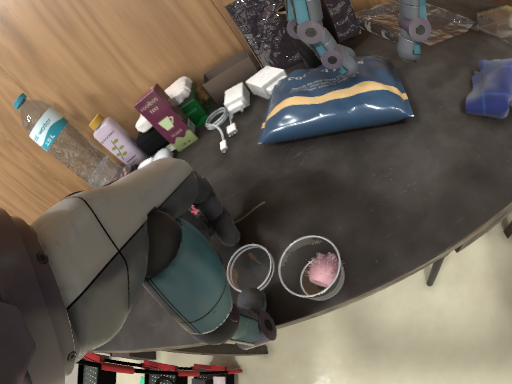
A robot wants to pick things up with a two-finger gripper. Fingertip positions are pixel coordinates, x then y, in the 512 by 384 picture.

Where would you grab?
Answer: [[222, 137], [243, 125]]

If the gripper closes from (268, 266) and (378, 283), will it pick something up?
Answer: Yes

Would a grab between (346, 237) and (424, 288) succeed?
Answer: No

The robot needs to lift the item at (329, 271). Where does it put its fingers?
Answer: [[288, 306], [349, 243]]

